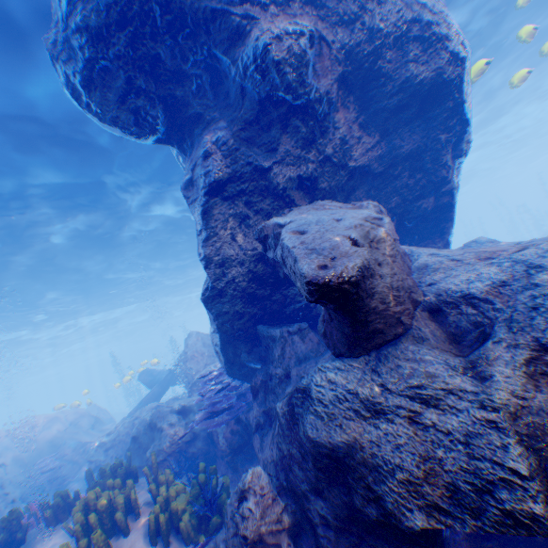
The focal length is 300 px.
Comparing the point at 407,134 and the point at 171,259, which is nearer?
the point at 407,134

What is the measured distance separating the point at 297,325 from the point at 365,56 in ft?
16.9

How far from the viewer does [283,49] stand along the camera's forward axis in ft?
15.2

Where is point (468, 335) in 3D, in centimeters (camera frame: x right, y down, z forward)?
(203, 65, 321)

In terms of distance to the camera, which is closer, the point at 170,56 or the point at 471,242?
the point at 170,56

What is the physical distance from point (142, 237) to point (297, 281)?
1999cm

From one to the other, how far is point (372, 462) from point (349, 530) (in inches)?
41.8

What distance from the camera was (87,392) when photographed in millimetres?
19289

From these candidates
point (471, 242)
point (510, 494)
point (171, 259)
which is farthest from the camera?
point (171, 259)

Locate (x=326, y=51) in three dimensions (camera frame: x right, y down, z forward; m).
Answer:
(0.86, -3.73, 5.12)

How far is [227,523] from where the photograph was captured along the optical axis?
3.69 metres

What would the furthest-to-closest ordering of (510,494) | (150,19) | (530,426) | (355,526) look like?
(150,19) → (355,526) → (530,426) → (510,494)

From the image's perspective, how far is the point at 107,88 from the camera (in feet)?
16.7

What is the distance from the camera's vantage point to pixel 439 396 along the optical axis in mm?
2613

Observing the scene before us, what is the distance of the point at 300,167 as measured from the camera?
18.6 ft

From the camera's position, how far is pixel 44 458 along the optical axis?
1290cm

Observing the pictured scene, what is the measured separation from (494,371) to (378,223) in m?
2.26

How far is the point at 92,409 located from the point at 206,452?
2082 cm

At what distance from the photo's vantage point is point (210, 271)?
228 inches

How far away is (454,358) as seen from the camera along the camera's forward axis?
116 inches

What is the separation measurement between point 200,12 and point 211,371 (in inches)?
295

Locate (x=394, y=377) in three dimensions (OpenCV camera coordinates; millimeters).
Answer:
(1168, 1009, 2973)
